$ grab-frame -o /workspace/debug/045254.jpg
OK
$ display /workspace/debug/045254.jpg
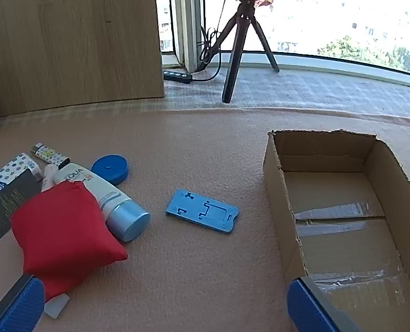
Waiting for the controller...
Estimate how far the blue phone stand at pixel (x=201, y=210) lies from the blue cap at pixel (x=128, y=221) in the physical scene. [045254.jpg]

around 8.3 centimetres

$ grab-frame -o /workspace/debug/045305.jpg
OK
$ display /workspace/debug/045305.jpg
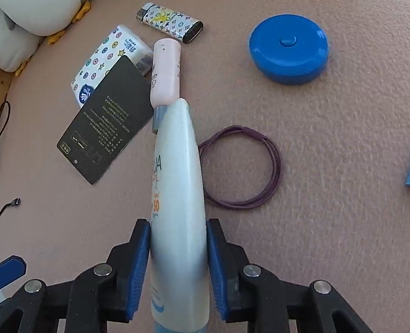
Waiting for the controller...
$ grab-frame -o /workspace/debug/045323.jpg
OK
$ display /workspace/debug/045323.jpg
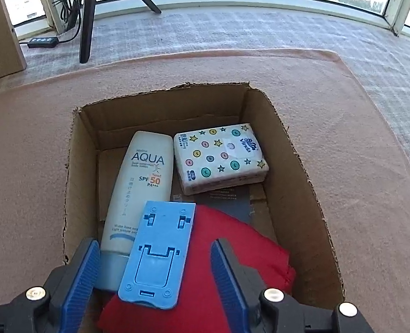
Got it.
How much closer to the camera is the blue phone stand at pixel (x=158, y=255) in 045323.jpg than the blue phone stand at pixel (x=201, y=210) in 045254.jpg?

16.2 centimetres

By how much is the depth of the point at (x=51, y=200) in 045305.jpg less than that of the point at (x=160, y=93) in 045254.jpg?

30.2 centimetres

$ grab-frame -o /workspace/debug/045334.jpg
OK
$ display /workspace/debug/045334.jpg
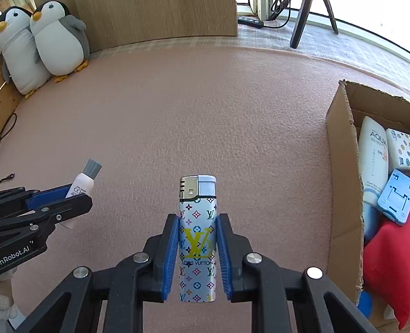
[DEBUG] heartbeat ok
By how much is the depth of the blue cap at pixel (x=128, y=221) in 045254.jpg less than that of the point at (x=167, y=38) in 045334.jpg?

8.0 centimetres

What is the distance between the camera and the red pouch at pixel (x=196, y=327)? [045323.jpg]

around 12.8 centimetres

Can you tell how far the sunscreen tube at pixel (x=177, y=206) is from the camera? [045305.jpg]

around 11.1 centimetres

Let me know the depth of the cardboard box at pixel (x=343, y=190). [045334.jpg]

around 14.4 centimetres

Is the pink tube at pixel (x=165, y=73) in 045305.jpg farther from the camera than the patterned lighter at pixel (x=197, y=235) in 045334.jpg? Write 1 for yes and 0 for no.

1

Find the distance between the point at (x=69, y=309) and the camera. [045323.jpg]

around 6.4 centimetres

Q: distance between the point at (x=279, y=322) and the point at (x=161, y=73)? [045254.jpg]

around 42.7 centimetres

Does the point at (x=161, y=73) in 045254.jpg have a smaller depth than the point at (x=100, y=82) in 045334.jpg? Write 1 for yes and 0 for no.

0

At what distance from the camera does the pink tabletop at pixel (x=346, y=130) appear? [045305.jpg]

around 11.0 centimetres

